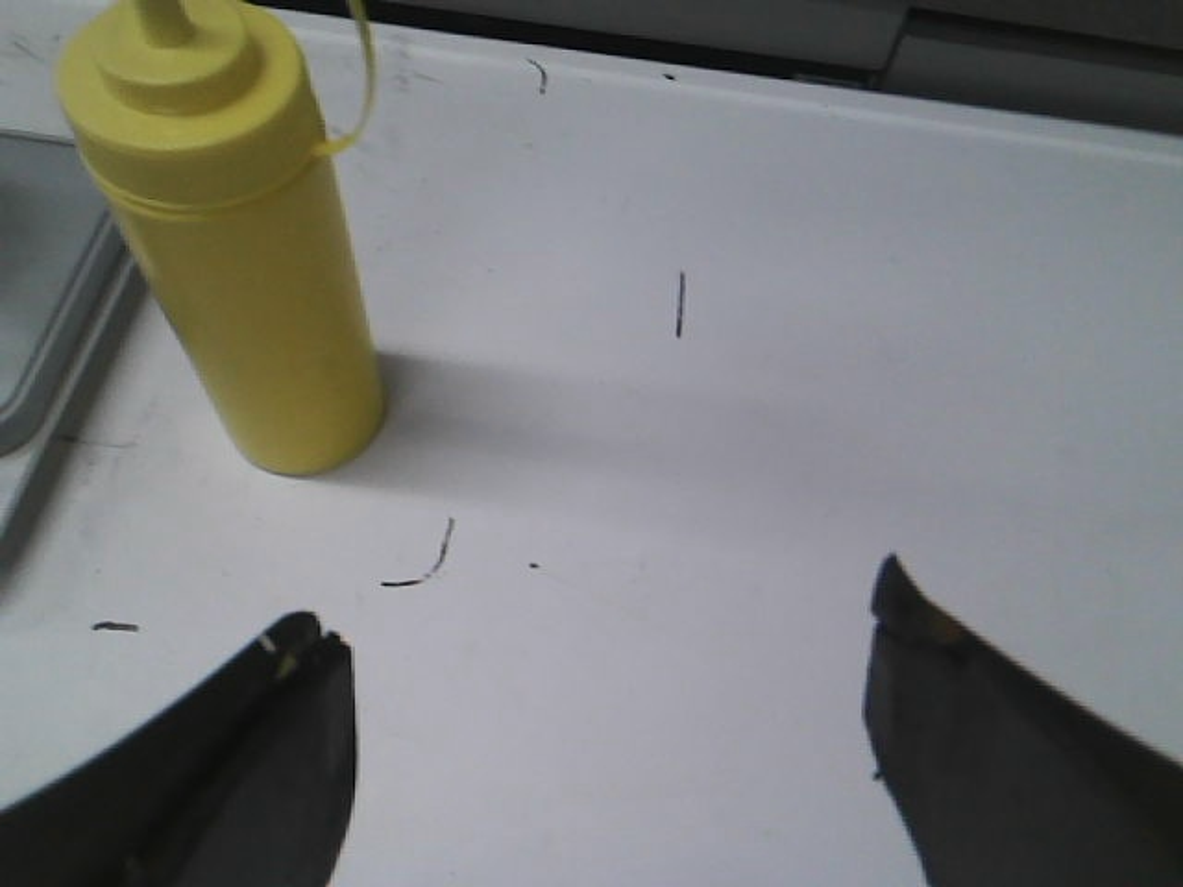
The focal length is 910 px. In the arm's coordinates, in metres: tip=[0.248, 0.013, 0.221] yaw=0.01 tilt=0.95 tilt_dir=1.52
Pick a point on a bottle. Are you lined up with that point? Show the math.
Bottle: at (187, 97)
Where the gripper would land if lowered vertically: below the image
Offset right in the image ≈ -0.096 m
Offset up in the image ≈ 0.152 m
Image right, in the arm's axes = (cos(yaw), sin(yaw)) = (cos(0.01), sin(0.01)) = (1.000, 0.010)
Image up, in the arm's axes = (-sin(yaw), cos(yaw)) = (-0.010, 1.000)
Move = offset right × image right + offset up × image up = -0.096 × (1.000, 0.010) + 0.152 × (-0.010, 1.000) = (-0.098, 0.151) m
Goal = tip + move = (0.248, 0.013) + (-0.098, 0.151) = (0.150, 0.164) m
Length of the move = √((-0.098)² + 0.151²) = 0.180 m
Lined up (within 0.02 m)? 0.180 ≥ 0.02, so no
